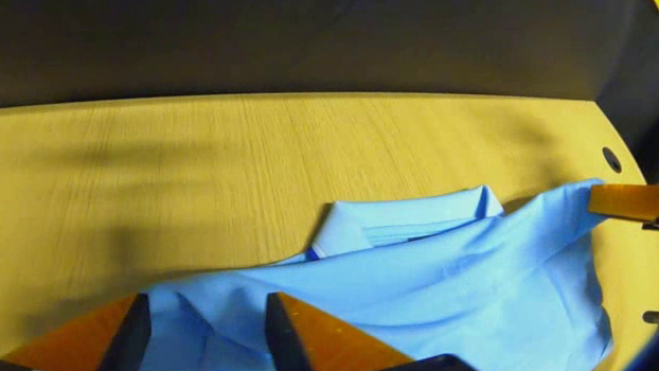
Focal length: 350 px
(1) is pixel x=428, y=99 more distant from the lens than the table @ x=13, y=205
Solution: Yes
(2) At what distance from the camera does pixel x=227, y=208 appear (centimeters)? No need to be exact.
Solution: Roughly 23 cm from the viewpoint.
(3) Which one is more in the foreground, pixel x=259, y=268 or pixel x=429, y=255?
Solution: That would be pixel x=259, y=268.
